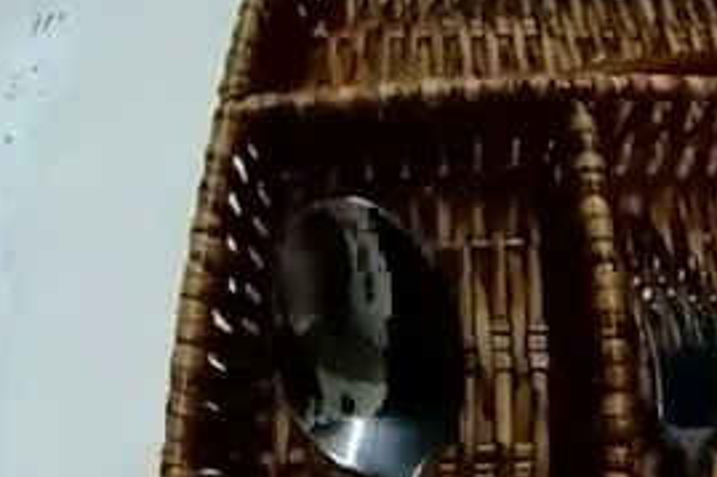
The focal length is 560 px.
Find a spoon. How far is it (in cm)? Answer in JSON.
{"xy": [369, 318], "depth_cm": 10.9}
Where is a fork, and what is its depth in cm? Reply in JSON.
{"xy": [694, 345], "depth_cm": 11.4}
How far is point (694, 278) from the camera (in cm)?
12.7
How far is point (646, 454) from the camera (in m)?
0.120
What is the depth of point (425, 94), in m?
0.124
